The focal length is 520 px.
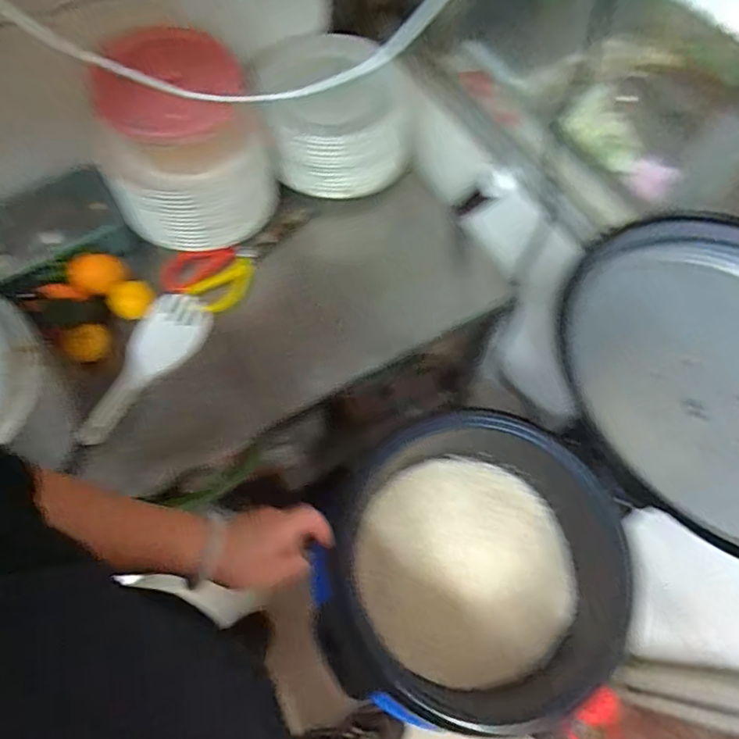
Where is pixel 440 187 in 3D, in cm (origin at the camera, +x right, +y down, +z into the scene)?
(14.3, -36.4, 103.3)

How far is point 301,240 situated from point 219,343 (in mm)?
211

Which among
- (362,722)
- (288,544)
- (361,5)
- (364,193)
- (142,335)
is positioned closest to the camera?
(288,544)

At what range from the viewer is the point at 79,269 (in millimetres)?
709

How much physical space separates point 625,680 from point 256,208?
1145 millimetres

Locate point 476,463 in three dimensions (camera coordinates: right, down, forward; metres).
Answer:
(0.169, 0.150, 0.823)

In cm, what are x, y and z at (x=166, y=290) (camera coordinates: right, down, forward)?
(-29.5, -11.4, 75.1)

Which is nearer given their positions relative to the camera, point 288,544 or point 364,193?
point 288,544

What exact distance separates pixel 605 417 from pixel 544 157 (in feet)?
1.10

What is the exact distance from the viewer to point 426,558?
29.99 inches

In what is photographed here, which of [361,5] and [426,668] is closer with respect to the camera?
[426,668]

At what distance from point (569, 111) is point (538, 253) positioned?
0.21 m

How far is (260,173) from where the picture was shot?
2.452 feet

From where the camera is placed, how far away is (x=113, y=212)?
2.499 feet

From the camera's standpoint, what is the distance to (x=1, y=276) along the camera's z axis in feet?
2.36

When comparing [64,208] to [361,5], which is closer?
[64,208]

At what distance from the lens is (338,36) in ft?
2.61

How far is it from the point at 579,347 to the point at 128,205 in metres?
0.64

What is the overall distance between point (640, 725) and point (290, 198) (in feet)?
4.80

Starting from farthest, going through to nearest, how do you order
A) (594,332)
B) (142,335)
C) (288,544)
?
(142,335) → (594,332) → (288,544)

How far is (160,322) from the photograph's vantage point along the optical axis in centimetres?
72.5

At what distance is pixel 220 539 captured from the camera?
49.1 cm

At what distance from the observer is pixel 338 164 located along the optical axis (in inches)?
30.92
